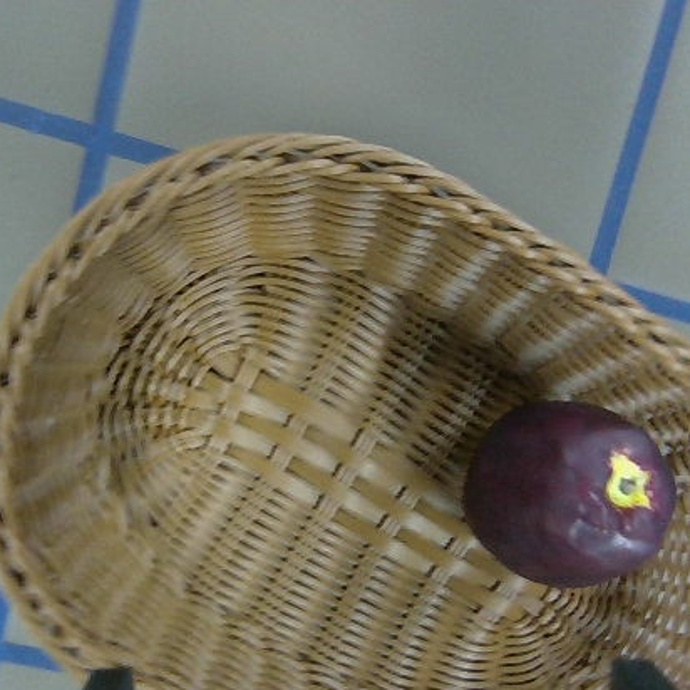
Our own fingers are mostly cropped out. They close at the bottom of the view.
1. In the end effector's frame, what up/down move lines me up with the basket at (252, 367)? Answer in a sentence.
In gripper coordinates, the vertical correction needed to align with the basket at (252, 367) is 52 mm up.
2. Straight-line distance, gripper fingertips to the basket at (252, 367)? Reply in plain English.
Straight-line range from the fingertips to the basket at (252, 367): 202 mm.
